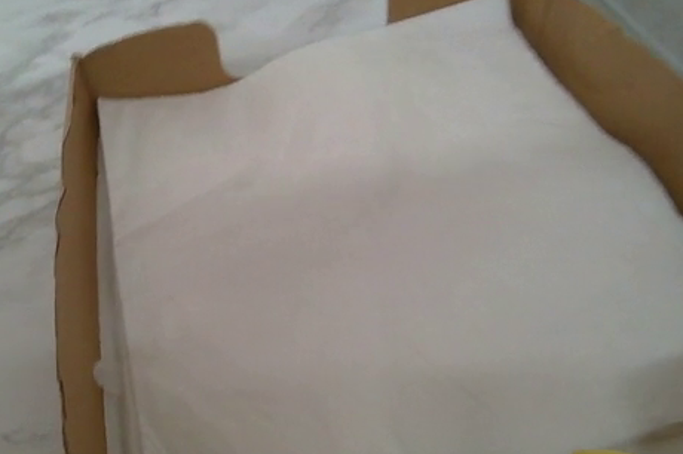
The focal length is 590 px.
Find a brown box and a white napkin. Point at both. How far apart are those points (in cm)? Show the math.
Brown box: pixel (631, 92), depth ≈ 21.7 cm
White napkin: pixel (407, 285), depth ≈ 19.0 cm
Difference in the image plane ≈ 11.5 cm
Depth difference = 21.7 - 19.0 = 2.7 cm
Total distance = √(difference in the image plane² + depth difference²) = √(11.5² + 2.7²) = 11.8 cm
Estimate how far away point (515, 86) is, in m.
0.247
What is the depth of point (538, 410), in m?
0.163
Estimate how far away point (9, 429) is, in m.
0.201
